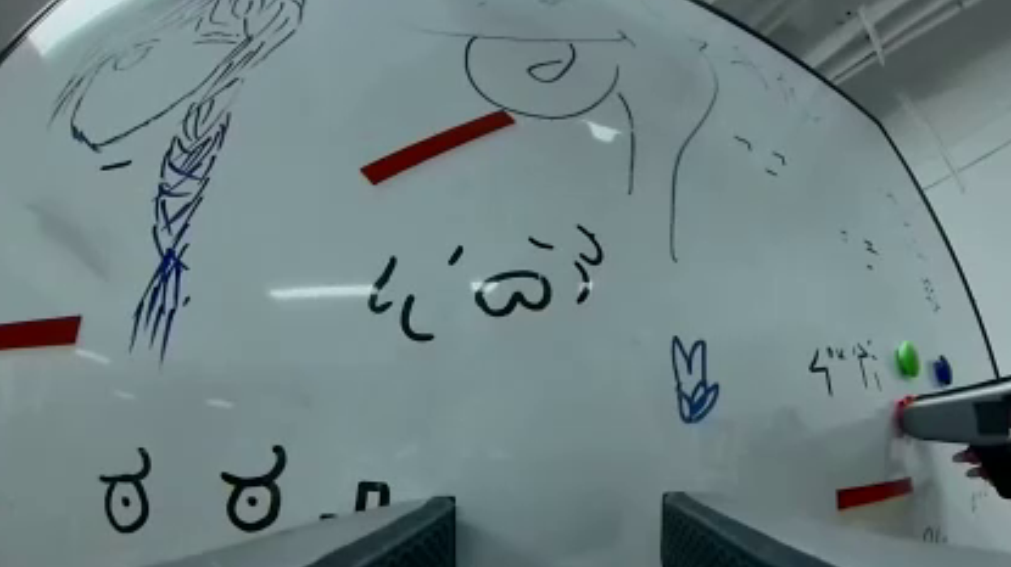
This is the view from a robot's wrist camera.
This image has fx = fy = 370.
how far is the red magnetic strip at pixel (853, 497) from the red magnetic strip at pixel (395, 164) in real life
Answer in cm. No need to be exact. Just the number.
28
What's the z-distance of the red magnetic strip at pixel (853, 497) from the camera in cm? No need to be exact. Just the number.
16
